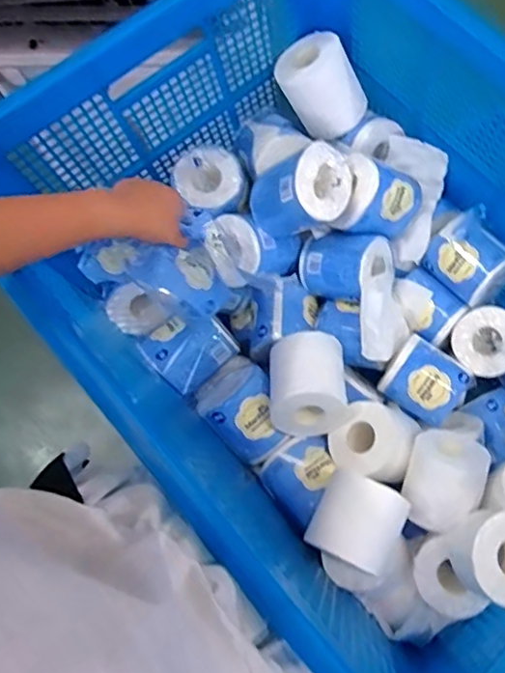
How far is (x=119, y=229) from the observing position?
0.578 m

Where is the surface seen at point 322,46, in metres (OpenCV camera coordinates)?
(0.108, -0.415, 0.755)

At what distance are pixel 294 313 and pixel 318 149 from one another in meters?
0.246

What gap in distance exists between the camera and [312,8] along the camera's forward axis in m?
0.741

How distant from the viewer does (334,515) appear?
0.668 metres

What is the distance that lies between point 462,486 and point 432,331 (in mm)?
249

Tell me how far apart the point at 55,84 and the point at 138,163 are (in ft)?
0.599

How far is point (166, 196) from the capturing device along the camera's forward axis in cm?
61.0

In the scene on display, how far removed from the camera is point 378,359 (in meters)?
0.774

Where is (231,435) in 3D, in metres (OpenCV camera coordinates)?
(-0.016, 0.135, 0.791)

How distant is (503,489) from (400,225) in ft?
1.315

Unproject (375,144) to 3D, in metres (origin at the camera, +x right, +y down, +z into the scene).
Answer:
(0.195, -0.294, 0.794)

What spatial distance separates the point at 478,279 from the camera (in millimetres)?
746

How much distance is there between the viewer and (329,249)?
798mm

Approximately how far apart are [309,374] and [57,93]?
437mm

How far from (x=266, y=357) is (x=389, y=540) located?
0.316 metres

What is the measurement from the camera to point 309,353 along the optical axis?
0.759 m

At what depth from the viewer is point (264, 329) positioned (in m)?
0.831
